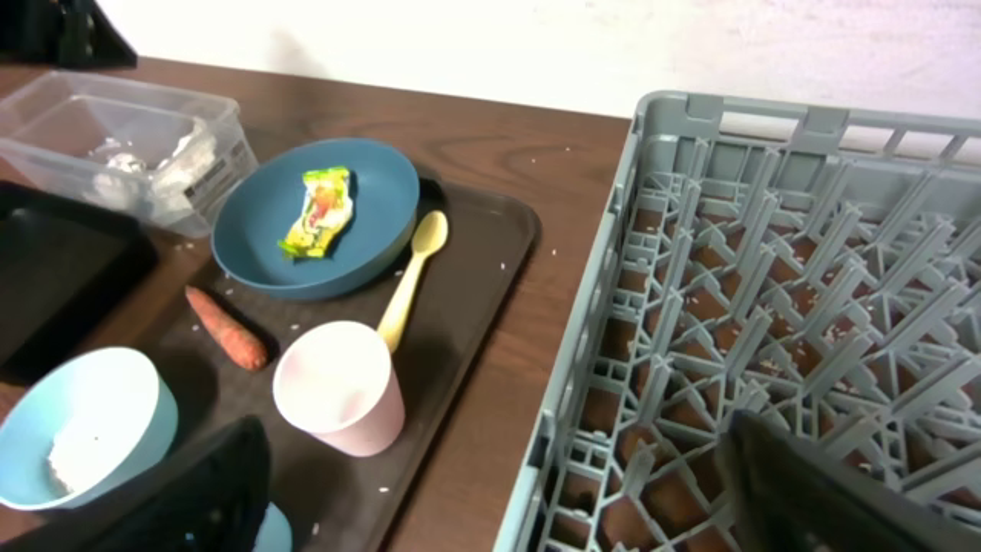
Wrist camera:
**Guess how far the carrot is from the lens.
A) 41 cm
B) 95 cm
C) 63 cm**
A

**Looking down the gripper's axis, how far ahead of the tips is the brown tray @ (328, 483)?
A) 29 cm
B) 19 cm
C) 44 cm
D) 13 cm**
B

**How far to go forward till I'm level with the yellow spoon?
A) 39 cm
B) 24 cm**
A

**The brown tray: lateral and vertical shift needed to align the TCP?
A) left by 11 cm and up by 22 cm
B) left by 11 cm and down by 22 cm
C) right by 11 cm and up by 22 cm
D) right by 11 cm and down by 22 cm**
B

